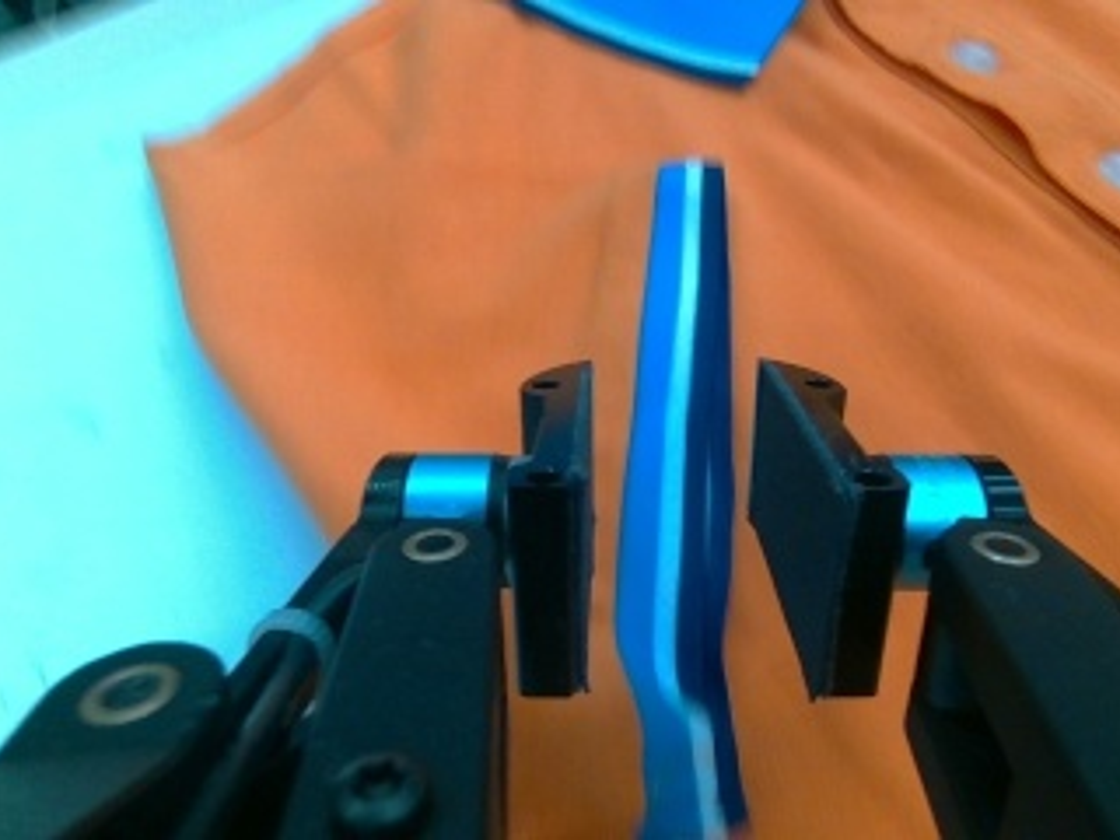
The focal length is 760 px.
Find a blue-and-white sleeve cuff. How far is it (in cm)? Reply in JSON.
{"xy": [680, 351], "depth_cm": 15.6}
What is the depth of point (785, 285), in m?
0.167
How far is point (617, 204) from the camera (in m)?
0.181
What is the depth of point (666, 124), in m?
0.194
